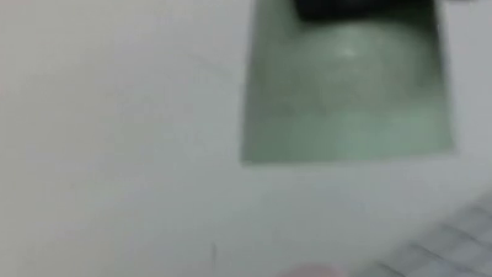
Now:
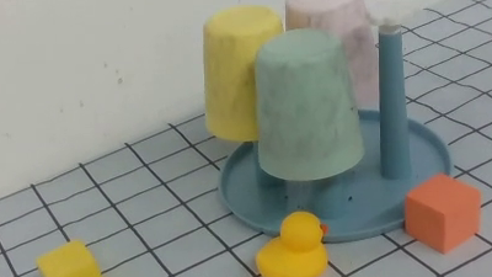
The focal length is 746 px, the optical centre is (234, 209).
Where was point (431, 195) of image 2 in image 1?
out of view
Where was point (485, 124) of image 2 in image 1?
out of view
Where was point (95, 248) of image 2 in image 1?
out of view
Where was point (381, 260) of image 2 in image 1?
out of view
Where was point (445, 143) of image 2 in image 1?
out of view
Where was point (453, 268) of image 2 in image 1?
out of view
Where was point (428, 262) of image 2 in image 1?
out of view
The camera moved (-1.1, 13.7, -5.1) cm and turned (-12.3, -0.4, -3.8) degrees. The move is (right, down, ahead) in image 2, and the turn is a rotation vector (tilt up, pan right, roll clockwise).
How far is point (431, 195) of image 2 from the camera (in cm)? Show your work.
Same point in image 1: out of view, so can't triangulate
Depth: about 51.5 cm
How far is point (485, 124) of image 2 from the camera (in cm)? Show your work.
Same point in image 1: out of view, so can't triangulate
Depth: about 64.9 cm
